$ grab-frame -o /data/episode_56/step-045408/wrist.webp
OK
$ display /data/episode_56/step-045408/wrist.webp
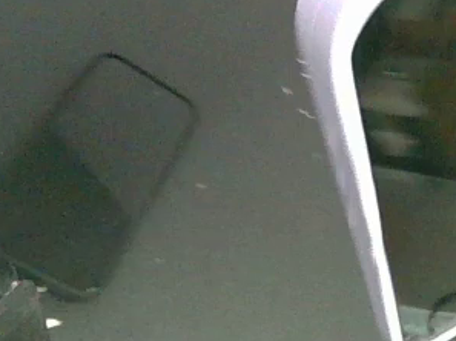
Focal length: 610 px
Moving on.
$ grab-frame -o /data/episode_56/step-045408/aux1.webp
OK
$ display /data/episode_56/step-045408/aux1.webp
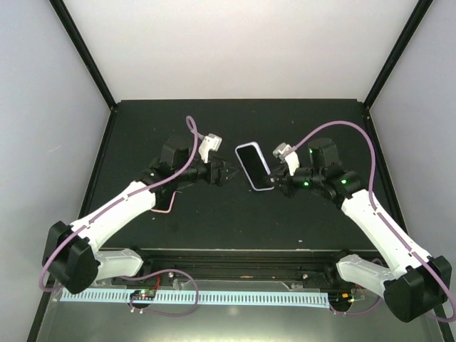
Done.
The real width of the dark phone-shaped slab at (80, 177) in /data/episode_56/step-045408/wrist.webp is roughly 8 cm.
